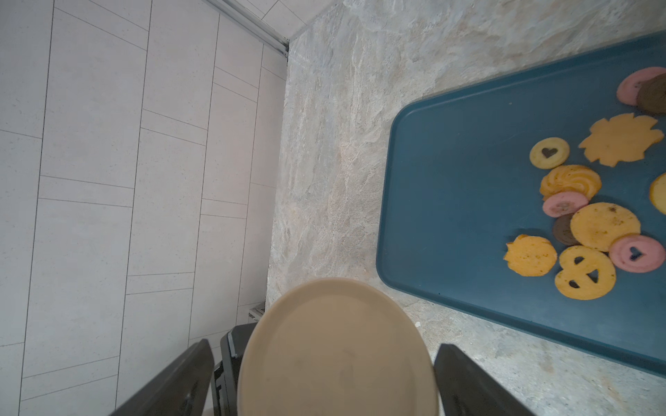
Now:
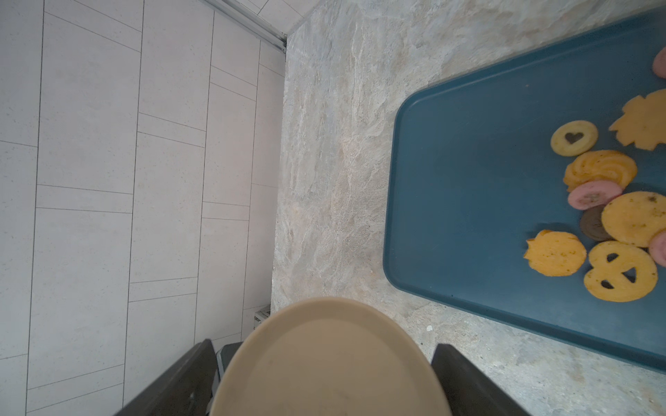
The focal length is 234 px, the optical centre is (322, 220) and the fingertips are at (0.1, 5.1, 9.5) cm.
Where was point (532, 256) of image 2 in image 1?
[511, 257]
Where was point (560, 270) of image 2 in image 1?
[534, 271]
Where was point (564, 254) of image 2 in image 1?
[538, 257]
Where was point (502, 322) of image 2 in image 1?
[484, 318]
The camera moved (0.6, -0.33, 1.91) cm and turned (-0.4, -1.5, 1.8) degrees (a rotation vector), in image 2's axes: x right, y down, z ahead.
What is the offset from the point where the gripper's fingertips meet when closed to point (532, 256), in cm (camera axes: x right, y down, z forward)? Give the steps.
Same point in image 1: (511, 257)
Lens distortion: small
Without the rotation = (511, 257) rotated by (0.4, 1.5, -1.8) degrees = (522, 250)
Parallax in x = 522 - 532 = -10 px
Pixels from centre = 522 - 322 = 200 px
Depth = (focal length × move right - pixels from centre × move ahead) / parallax = (234 × 0.6 - 200 × 1.91) / (-10) = (140.4 - 382) / (-10) = -241.6 / (-10) = 24.2 cm
Right of the camera ≈ 21.9 cm
Down from the camera ≈ 3.4 cm
Offset = (right, down, depth) - fingertips = (21.9, 3.4, 24.2) - (0.1, 5.1, 9.5) = (21.8, -1.7, 14.7) cm
Would the fingertips close on that exact spot? no
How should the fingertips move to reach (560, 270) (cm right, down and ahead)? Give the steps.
Same point in image 1: (534, 271)
Lens distortion: small, but non-square pixels can throw off triangulation
Depth ≈ 22.1 cm
Right of the camera ≈ 22.6 cm
Down from the camera ≈ 4.4 cm
Offset = (right, down, depth) - fingertips = (22.6, 4.4, 22.1) - (0.1, 5.1, 9.5) = (22.5, -0.7, 12.6) cm
Would the fingertips close on that exact spot? no
